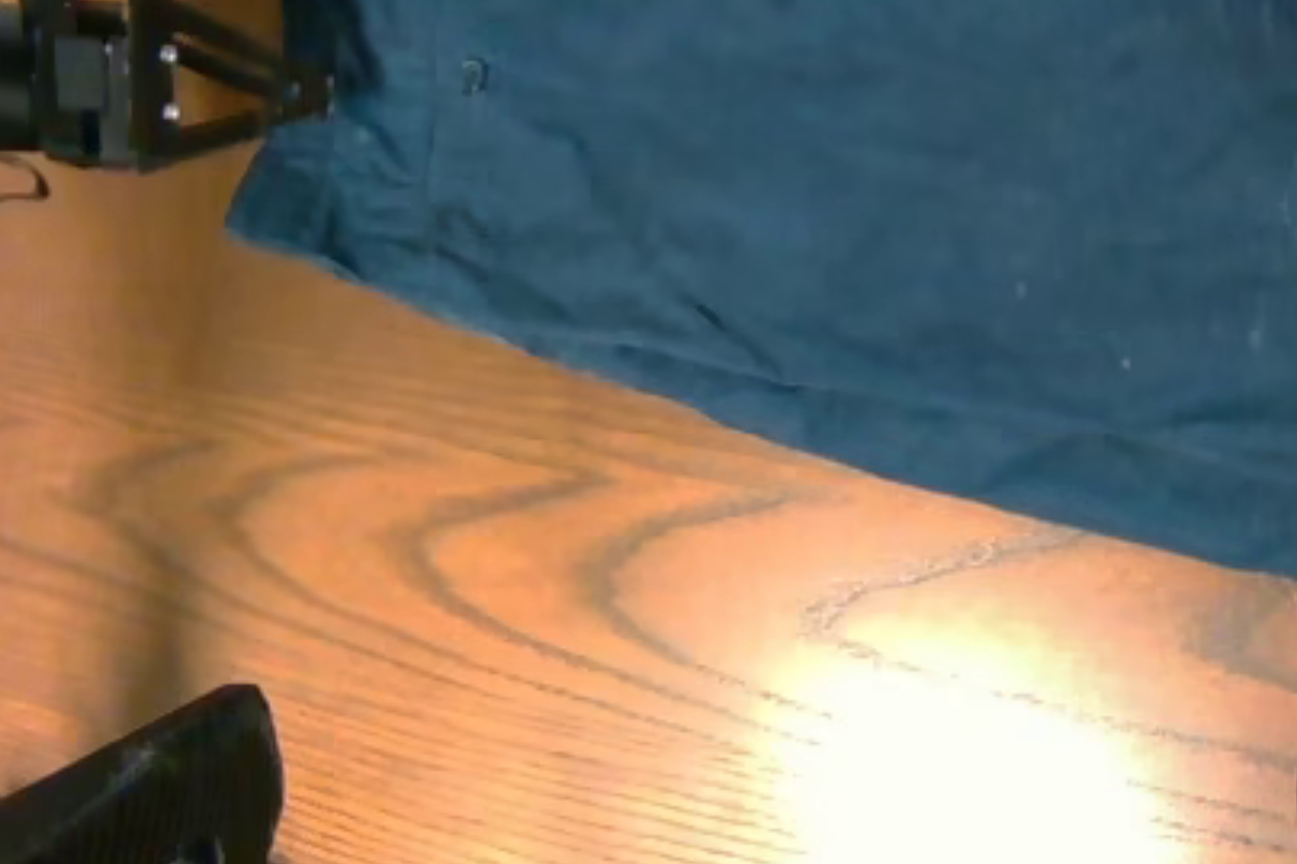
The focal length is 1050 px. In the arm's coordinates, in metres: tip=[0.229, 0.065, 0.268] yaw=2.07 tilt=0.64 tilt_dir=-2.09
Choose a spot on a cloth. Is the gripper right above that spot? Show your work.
Cloth: at (958, 136)
Where the gripper would land: (1092, 575)
Gap right in the picture ≈ -0.042 m
Gap up in the picture ≈ 0.156 m
Picture right, in the arm's axes = (cos(yaw), sin(yaw)) = (cos(2.07), sin(2.07)) = (-0.479, 0.878)
Picture up, in the arm's axes = (-sin(yaw), cos(yaw)) = (-0.878, -0.479)
Move = gap right × picture right + gap up × picture up = -0.042 × (-0.479, 0.878) + 0.156 × (-0.878, -0.479) = (-0.117, -0.112) m
Goal = tip + move = (0.229, 0.065) + (-0.117, -0.112) = (0.112, -0.047) m
Distance to move = √((-0.117)² + (-0.112)²) = 0.162 m
Lined up (within 0.02 m)? 0.162 ≥ 0.02, so no
